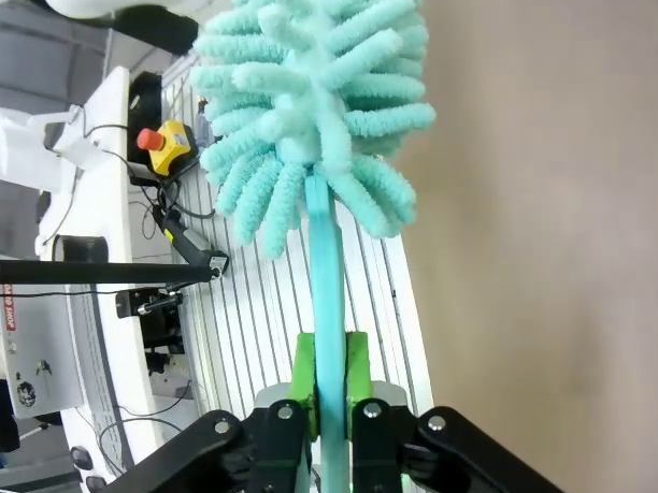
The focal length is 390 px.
The duster handle at column 327, row 280 sits one hundred fifteen millimetres from the camera.
In camera coordinates, the spot at pixel column 485, row 275 has a depth of two hundred eighty millimetres.
distance from the spot at pixel column 456, row 17 to the duster handle at column 327, row 280 is roughly three hundred seven millimetres
Measured from the camera, the spot at pixel column 518, row 421 is two hundred fifty-five millimetres away.
Out of the spot at pixel column 188, row 336 and the spot at pixel column 558, row 165, the one further from the camera is the spot at pixel column 188, row 336.
